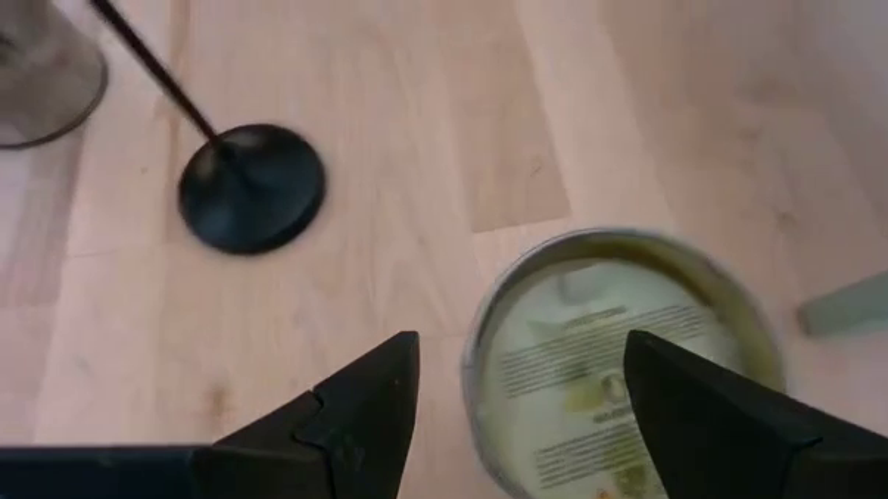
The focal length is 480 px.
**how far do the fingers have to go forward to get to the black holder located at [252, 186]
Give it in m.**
Roughly 0.125 metres.

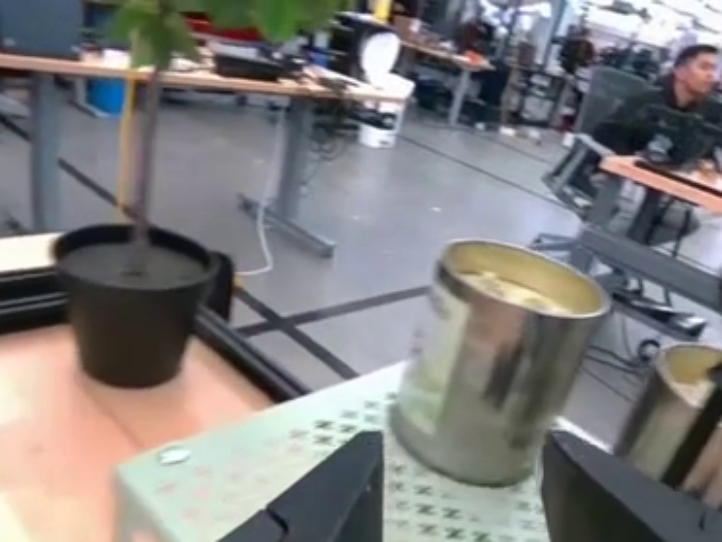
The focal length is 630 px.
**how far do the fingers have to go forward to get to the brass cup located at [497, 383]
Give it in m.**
Roughly 0.137 metres.

